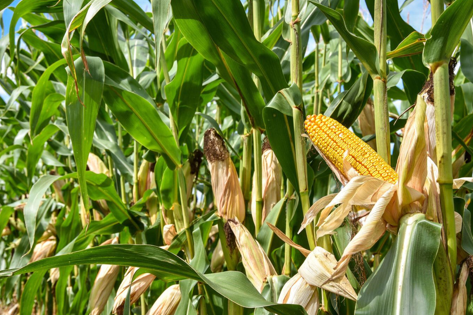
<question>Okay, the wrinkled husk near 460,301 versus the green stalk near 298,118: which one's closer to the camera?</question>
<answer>the wrinkled husk</answer>
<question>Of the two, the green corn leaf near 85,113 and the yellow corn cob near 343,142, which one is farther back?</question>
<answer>the green corn leaf</answer>
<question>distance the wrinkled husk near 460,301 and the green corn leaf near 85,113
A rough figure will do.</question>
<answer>around 72 cm</answer>
